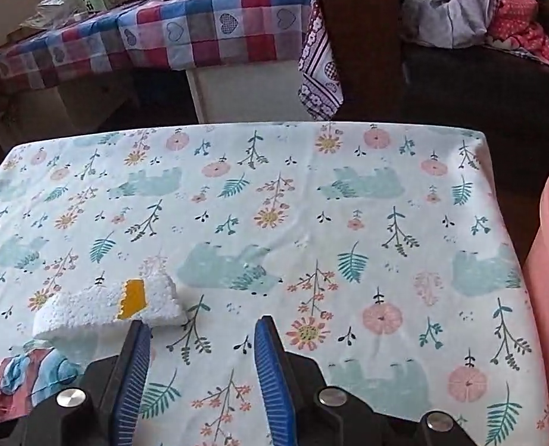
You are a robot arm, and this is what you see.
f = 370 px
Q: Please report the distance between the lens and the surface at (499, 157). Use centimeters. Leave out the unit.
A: 88.1
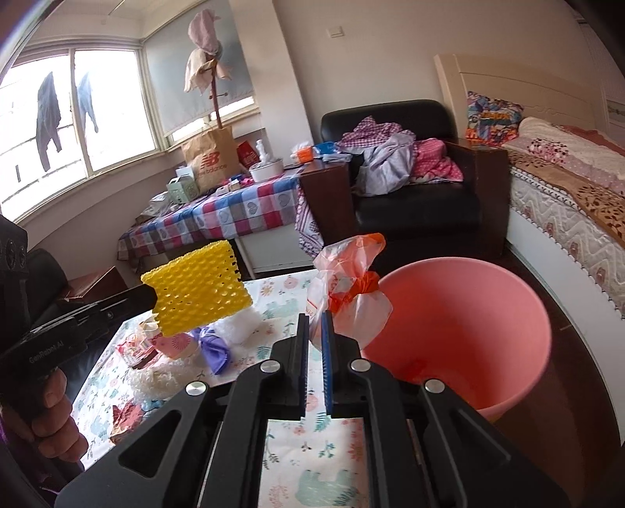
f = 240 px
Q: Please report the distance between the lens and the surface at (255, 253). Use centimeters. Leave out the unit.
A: 120.1
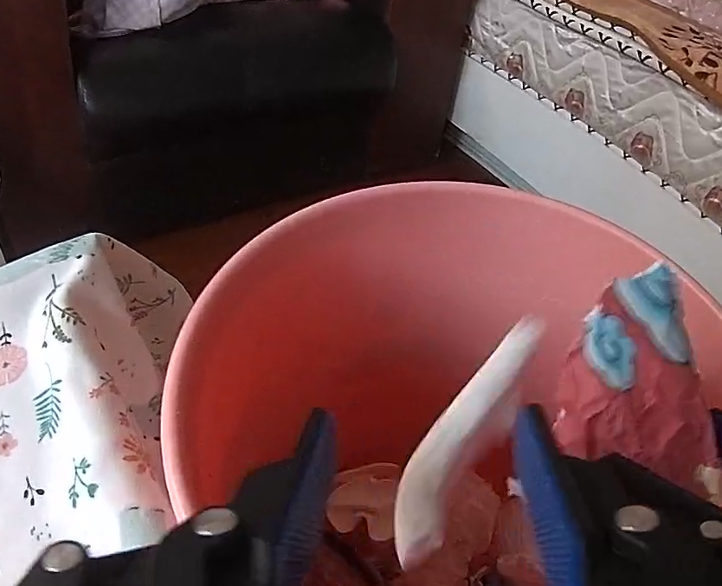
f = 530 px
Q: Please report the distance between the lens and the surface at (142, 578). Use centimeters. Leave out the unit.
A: 6.7
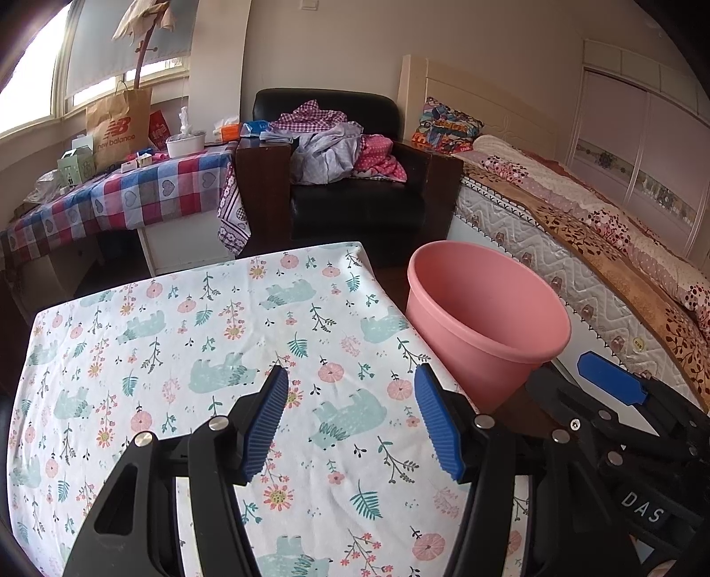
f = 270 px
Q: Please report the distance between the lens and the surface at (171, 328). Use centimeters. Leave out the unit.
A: 25.1
